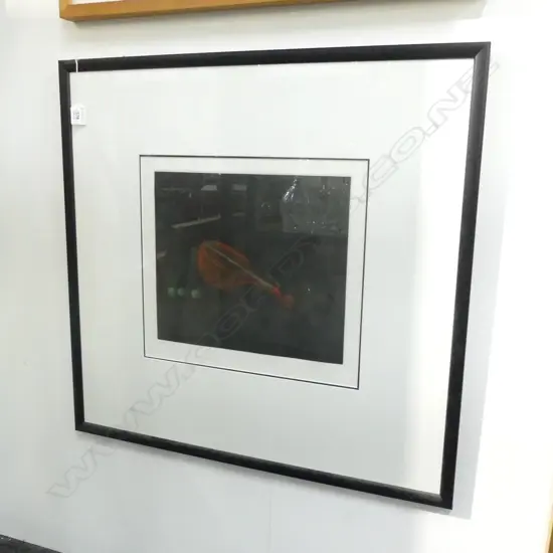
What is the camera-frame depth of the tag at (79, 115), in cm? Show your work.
Opposite edges: (78, 104), (78, 125)
True span across the line of sight ≈ 3.8 cm
Span in pixels = 125 - 104 = 21 px
Focal length ≈ 700 px
Distance = focal length · true span / span in pixels = 700 · 3.8 / 21 = 126.7 cm
